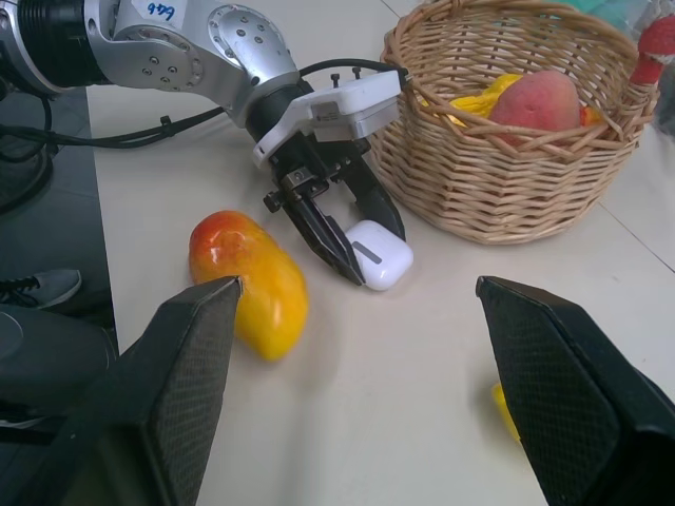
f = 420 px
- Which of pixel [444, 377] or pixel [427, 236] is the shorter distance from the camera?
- Pixel [444, 377], it seems.
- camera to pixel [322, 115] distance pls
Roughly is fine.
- Depth: 235 mm.
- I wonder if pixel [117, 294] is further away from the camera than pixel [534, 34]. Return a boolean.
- false
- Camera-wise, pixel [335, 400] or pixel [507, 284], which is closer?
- Looks like pixel [507, 284].
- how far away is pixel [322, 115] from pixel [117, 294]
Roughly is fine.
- approx 181 mm
